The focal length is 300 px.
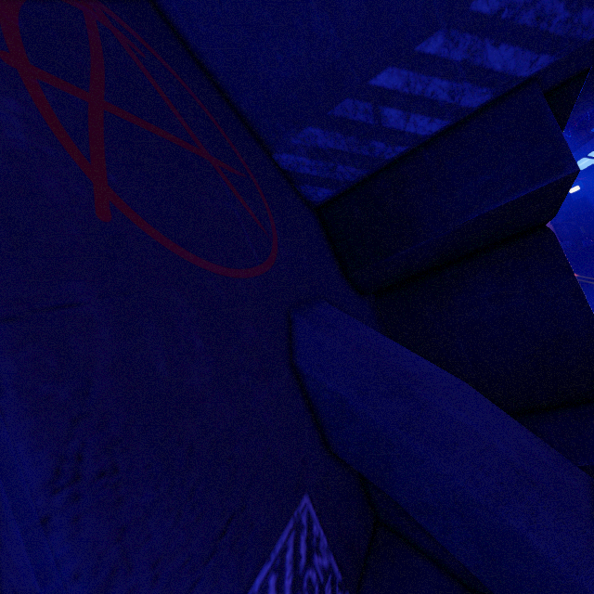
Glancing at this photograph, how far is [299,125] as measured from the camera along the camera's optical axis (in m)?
2.92

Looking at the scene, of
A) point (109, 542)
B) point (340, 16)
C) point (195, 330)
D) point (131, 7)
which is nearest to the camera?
point (109, 542)

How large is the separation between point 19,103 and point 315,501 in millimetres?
2295

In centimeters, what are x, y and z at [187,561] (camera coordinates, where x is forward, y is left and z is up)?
(103, 38, -91)

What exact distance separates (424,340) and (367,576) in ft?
8.38

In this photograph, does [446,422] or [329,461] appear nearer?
[446,422]

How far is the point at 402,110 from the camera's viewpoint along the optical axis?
280 cm

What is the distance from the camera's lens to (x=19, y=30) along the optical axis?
1263mm

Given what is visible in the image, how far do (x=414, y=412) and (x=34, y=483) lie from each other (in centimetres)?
178

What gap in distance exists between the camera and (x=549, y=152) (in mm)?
2678

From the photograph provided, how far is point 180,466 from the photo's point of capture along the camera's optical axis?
1129mm

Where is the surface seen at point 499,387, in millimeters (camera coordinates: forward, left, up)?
(3461, -2363, -1055)

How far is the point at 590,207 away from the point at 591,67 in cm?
4963

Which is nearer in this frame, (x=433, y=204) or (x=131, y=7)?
(x=131, y=7)

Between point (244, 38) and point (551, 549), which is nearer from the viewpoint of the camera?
point (551, 549)

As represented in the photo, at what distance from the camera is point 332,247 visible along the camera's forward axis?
369 centimetres

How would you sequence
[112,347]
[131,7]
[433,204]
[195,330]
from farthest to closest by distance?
[433,204] > [131,7] > [195,330] > [112,347]

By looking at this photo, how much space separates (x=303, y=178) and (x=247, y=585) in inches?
129

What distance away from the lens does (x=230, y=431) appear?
138 centimetres

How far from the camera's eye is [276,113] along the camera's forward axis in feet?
9.36

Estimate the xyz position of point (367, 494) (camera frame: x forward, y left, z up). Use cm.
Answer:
(217, -51, -144)

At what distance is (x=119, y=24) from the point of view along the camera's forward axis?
6.06ft

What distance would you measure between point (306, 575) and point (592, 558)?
1469 millimetres
